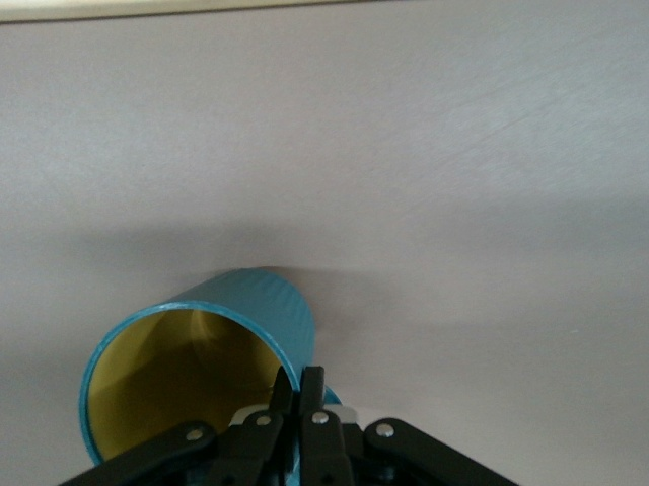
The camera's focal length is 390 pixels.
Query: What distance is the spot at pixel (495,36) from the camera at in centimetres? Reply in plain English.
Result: About 20.9 cm from the camera.
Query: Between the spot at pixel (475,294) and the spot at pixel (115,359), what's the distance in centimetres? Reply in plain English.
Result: 18.6 cm or so.
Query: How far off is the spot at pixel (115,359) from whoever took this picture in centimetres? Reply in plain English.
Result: The camera is 15.1 cm from the spot at pixel (115,359).
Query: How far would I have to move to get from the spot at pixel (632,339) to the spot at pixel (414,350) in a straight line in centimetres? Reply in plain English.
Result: ~12.6 cm
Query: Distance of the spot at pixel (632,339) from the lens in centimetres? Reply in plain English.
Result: The spot at pixel (632,339) sits about 22.6 cm away.
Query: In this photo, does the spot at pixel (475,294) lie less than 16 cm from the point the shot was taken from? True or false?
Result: False.
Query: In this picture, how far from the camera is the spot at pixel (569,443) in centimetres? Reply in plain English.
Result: The camera is 23.7 cm from the spot at pixel (569,443).
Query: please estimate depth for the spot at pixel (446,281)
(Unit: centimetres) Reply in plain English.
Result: 22.9 cm or so.
